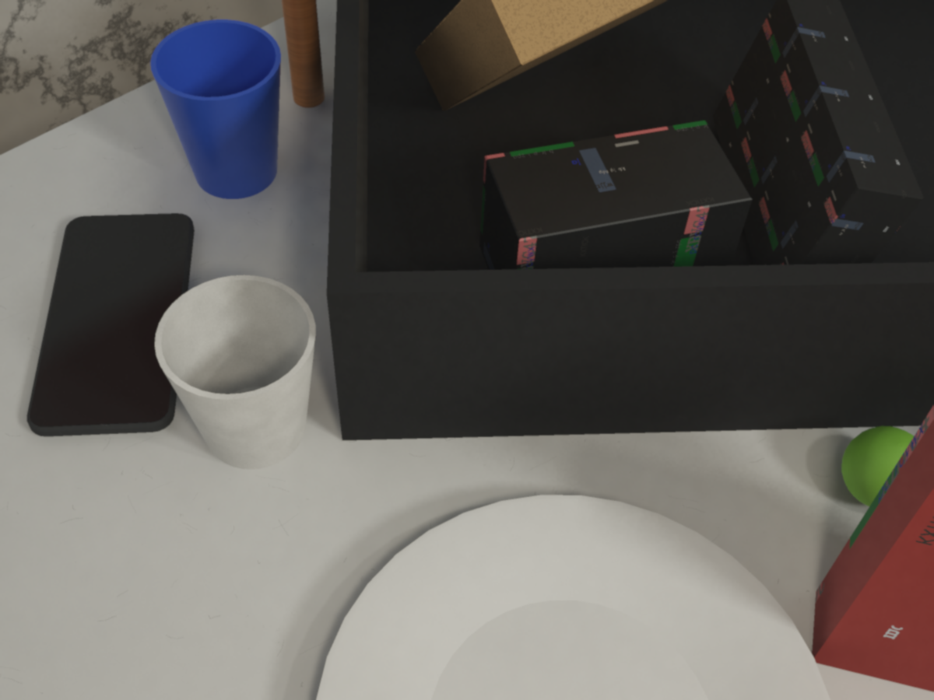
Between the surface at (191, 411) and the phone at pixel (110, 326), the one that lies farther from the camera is the phone at pixel (110, 326).
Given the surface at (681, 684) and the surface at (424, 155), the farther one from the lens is the surface at (424, 155).
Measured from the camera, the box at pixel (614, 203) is 59.8 centimetres away.
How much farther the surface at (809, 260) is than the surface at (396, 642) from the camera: 9.6 centimetres.
